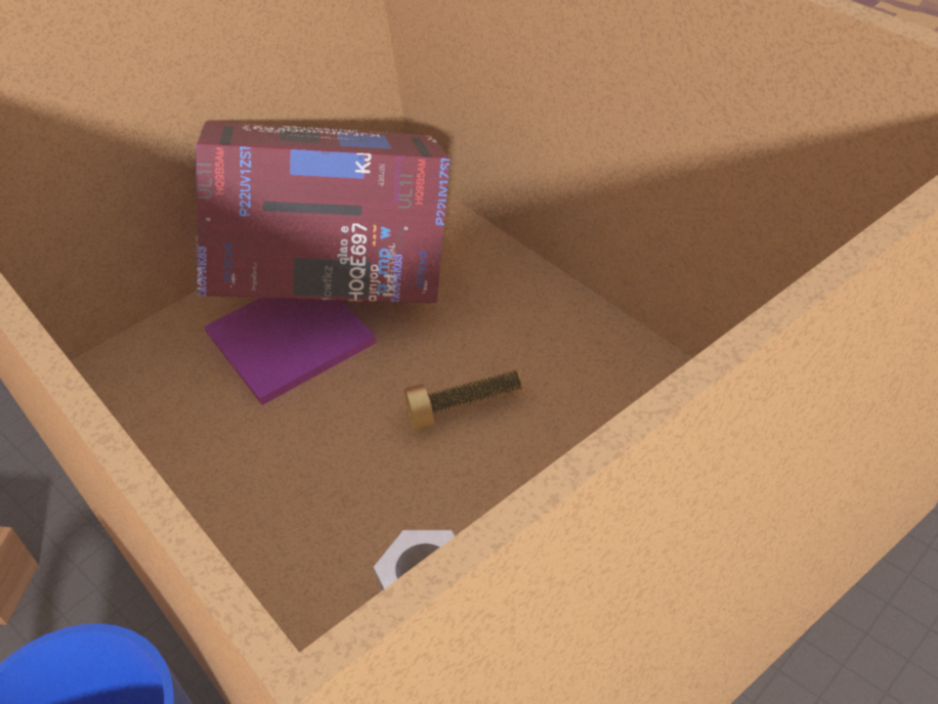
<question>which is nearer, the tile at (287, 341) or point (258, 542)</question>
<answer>point (258, 542)</answer>
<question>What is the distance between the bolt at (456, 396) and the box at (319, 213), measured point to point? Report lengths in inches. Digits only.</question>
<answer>4.7</answer>
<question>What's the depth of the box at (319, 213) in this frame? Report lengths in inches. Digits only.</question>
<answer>21.0</answer>
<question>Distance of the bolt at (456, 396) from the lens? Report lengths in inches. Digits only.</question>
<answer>20.7</answer>
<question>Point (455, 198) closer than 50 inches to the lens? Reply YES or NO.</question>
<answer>YES</answer>
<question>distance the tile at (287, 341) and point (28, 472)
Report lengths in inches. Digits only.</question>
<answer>6.0</answer>
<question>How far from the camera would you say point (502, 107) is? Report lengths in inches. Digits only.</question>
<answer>22.3</answer>
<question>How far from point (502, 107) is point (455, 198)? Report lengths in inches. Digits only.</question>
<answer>4.3</answer>
